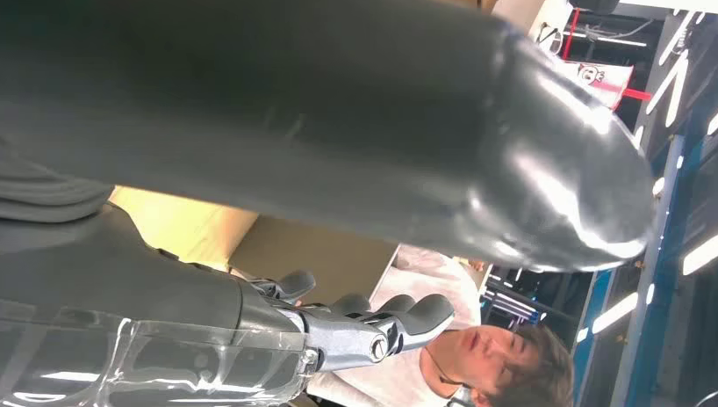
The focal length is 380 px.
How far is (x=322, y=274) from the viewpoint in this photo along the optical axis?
1.420 feet

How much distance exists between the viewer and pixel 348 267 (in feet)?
1.372

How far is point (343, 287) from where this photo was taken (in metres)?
0.407

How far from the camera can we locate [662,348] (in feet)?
10.828

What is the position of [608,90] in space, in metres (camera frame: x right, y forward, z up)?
(0.493, 0.740, 0.222)

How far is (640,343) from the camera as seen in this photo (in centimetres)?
335.0

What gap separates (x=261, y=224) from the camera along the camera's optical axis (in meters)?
0.545

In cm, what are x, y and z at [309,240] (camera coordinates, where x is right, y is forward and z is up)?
(-6.2, 47.4, -4.6)

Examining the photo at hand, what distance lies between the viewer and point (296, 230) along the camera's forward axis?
19.56 inches

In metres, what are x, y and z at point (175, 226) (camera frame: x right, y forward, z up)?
(-0.207, 0.426, -0.026)

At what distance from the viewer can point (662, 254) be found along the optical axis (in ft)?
12.180

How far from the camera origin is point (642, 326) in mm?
3402
